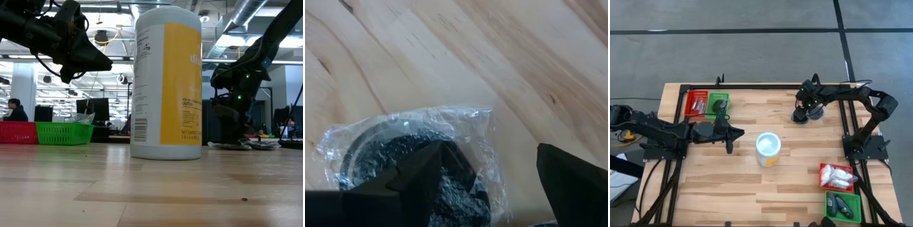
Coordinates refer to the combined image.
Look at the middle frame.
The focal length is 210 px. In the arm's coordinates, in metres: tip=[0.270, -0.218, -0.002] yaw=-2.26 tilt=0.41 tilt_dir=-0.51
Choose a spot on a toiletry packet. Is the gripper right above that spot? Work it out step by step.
Toiletry packet: at (388, 148)
Going straight down, the gripper lands at: (489, 147)
Offset right in the image ≈ -0.058 m
Offset up in the image ≈ 0.000 m
Image right, in the arm's axes = (cos(yaw), sin(yaw)) = (cos(-2.26), sin(-2.26)) = (-0.636, -0.772)
Image up, in the arm's axes = (-sin(yaw), cos(yaw)) = (0.772, -0.636)
Move = offset right × image right + offset up × image up = -0.058 × (-0.636, -0.772) + 0.000 × (0.772, -0.636) = (0.037, 0.045) m
New position = tip + move = (0.270, -0.218) + (0.037, 0.045) = (0.307, -0.173) m
Length of the move = √(0.037² + 0.045²) = 0.058 m
Lined up (within 0.02 m)? 0.058 ≥ 0.02, so no
